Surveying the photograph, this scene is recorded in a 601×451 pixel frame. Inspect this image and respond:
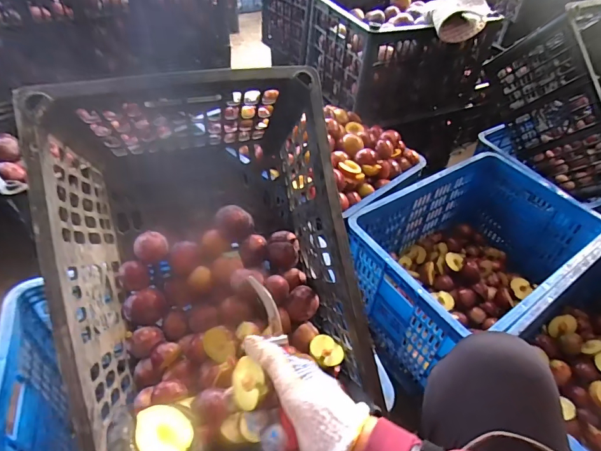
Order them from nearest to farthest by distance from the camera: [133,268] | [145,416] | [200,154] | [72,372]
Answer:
[145,416] < [72,372] < [133,268] < [200,154]

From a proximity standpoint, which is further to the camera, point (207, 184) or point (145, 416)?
point (207, 184)

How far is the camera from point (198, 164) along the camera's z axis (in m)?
0.745

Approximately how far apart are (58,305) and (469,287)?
87.0 centimetres

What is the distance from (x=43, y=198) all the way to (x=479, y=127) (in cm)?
155.9

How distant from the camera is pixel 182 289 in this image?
2.301ft

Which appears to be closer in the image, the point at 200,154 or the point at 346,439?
the point at 346,439

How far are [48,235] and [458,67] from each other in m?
1.145

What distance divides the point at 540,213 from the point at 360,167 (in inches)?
20.69

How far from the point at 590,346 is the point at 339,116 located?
0.775 m

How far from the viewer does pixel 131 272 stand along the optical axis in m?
0.664

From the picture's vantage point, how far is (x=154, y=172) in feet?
2.412

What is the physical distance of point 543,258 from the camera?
105.5 cm

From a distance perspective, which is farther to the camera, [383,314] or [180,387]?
[383,314]

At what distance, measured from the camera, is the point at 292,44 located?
132.4cm

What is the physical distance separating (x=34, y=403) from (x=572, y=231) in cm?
114.6

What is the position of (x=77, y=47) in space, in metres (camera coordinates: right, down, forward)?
(-0.557, -0.448, 1.039)

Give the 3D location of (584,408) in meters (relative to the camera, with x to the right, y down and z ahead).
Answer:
(0.575, 0.370, 0.765)

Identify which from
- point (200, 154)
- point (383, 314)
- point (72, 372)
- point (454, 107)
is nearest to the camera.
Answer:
point (72, 372)

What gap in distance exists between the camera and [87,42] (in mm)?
1056

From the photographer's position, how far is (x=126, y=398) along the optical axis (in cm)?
59.3

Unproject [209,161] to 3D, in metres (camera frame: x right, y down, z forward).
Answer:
(-0.166, -0.118, 0.743)

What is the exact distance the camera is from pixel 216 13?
1.617 meters
